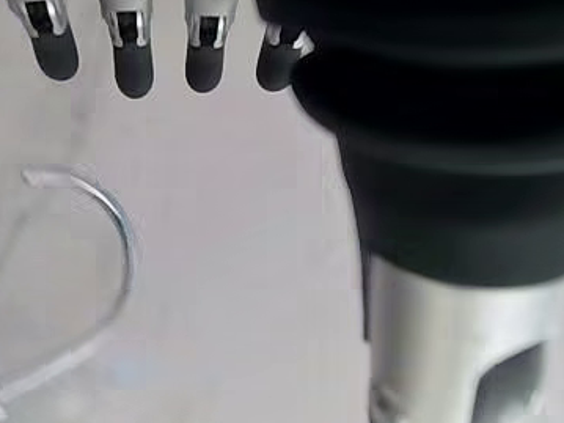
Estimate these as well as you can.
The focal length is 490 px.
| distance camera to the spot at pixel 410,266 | 0.14 m |
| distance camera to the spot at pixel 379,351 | 0.17 m |
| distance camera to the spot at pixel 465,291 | 0.14 m |
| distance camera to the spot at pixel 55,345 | 0.57 m |
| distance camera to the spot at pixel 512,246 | 0.09 m |
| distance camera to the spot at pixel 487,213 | 0.08 m |
